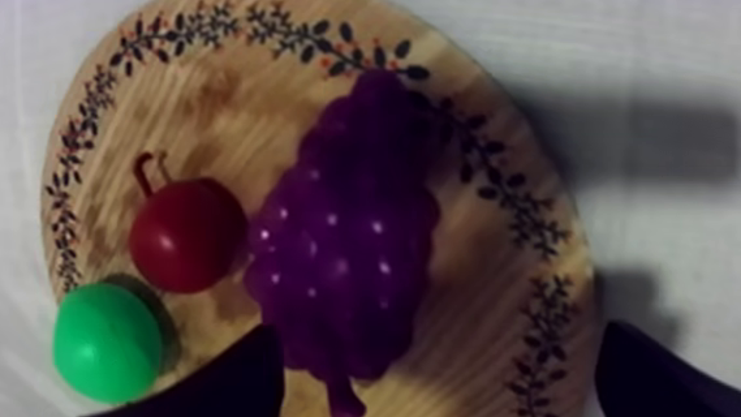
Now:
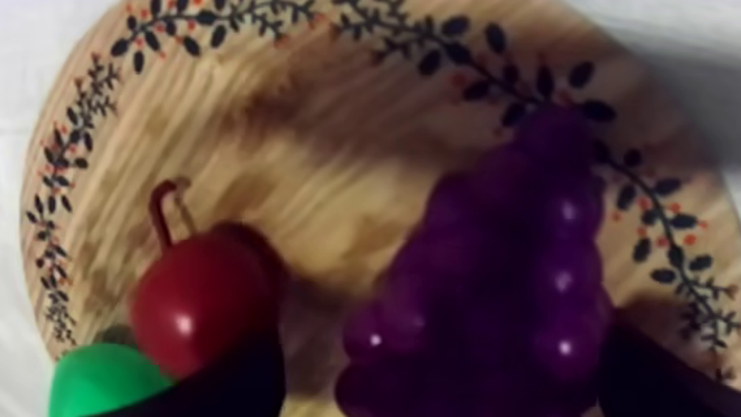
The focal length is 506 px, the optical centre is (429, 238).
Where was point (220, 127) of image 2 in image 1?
[183, 111]
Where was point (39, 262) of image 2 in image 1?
[54, 227]
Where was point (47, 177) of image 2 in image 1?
[63, 158]
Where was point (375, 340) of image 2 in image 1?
[263, 233]
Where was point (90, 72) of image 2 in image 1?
[95, 77]
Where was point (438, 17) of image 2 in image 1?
[310, 23]
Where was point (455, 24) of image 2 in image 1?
[320, 26]
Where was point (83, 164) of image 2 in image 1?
[90, 145]
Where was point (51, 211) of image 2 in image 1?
[65, 184]
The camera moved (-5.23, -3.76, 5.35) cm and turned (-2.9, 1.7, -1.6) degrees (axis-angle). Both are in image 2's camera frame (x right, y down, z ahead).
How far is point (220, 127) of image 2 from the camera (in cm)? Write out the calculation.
Match in image 1: (183, 111)
Lens distortion: too large to triangulate
Depth by eye ≈ 15.2 cm
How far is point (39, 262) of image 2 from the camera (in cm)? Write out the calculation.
Match in image 1: (54, 227)
Lens distortion: too large to triangulate
Depth by eye ≈ 18.9 cm
